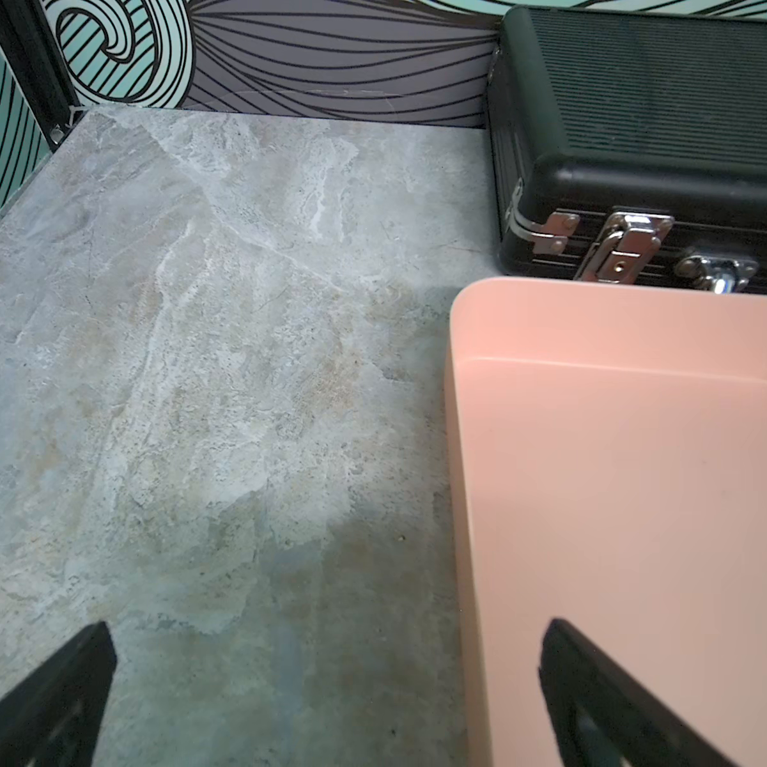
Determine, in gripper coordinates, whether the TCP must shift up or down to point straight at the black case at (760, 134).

up

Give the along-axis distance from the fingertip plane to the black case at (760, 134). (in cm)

approx. 17.7 cm

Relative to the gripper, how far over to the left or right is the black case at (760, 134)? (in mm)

right 212 mm

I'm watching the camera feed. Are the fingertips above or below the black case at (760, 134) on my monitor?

below

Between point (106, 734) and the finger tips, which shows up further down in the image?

point (106, 734)

